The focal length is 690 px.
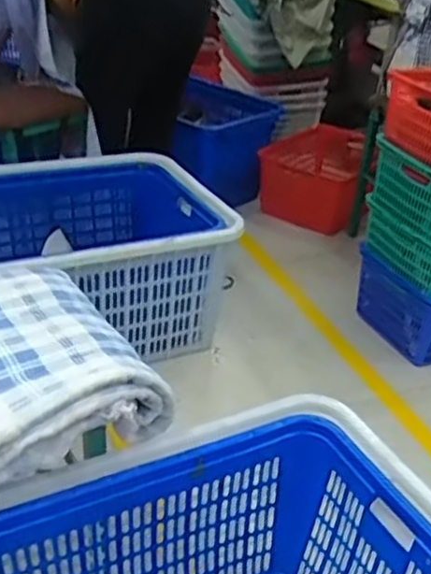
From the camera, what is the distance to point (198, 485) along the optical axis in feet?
3.704

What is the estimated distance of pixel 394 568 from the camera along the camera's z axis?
105.2cm

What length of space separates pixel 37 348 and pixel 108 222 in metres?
1.188

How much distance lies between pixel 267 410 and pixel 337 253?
177.9 cm

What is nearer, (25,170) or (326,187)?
(25,170)

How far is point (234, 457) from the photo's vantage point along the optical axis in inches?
44.92

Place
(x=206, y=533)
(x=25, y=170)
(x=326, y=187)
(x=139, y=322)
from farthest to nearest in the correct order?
(x=326, y=187) > (x=25, y=170) > (x=139, y=322) > (x=206, y=533)

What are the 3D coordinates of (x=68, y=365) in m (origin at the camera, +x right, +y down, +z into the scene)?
(-0.218, 0.120, 1.034)

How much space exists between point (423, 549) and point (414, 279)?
3.561 ft

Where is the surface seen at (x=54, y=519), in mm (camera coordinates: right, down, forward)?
(-243, 351, 1012)

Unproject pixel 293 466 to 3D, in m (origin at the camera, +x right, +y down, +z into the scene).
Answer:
(0.140, 0.327, 1.202)

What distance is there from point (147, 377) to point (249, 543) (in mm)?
445

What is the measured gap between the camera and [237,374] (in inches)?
79.53

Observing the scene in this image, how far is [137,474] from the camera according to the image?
106.8cm

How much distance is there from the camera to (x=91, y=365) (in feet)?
3.410

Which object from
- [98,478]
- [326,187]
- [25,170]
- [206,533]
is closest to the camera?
[98,478]

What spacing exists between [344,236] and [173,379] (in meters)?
1.208

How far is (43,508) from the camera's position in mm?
999

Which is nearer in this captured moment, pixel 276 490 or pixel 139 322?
pixel 276 490

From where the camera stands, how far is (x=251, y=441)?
3.747 feet

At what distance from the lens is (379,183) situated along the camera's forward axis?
201.9 centimetres

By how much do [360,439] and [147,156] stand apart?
1303mm

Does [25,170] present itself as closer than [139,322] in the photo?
No
